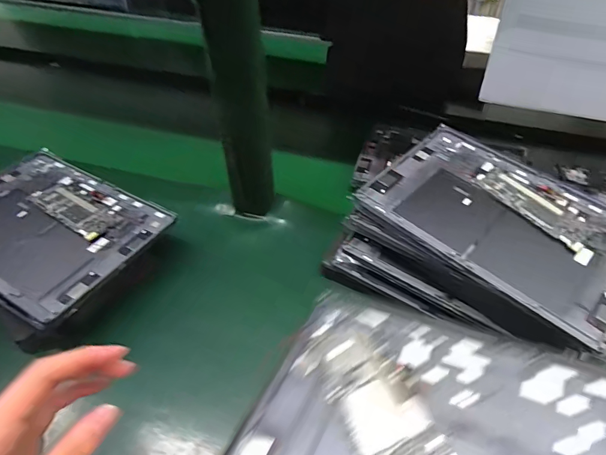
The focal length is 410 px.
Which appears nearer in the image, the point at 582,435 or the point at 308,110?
the point at 582,435

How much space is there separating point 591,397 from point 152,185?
2.168ft

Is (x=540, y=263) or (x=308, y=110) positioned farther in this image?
(x=308, y=110)

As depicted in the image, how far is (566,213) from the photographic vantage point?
0.389 metres

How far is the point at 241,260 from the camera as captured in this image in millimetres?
603

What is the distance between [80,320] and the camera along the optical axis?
42.7 centimetres

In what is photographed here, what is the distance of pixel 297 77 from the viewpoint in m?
0.962

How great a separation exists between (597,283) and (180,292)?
461mm

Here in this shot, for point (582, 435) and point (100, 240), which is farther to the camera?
point (100, 240)

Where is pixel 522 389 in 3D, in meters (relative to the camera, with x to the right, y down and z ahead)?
(0.137, 0.101, 0.245)

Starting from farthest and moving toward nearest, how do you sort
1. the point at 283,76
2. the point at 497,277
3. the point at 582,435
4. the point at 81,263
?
1. the point at 283,76
2. the point at 81,263
3. the point at 497,277
4. the point at 582,435

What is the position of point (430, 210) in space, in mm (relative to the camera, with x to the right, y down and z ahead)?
(132, -18, 410)

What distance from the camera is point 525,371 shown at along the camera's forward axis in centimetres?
25.0

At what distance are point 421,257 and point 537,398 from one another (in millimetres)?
177

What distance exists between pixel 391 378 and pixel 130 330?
13.74 inches

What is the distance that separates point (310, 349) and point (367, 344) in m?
0.042

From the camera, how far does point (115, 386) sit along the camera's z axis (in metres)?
0.503

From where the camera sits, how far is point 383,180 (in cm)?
43.5

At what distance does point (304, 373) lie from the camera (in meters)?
0.283

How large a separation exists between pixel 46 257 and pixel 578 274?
53.0 centimetres

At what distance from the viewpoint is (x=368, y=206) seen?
1.372 feet

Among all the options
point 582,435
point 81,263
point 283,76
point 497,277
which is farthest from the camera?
point 283,76

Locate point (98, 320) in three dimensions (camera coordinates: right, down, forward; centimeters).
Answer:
(-21.6, 9.8, 44.9)
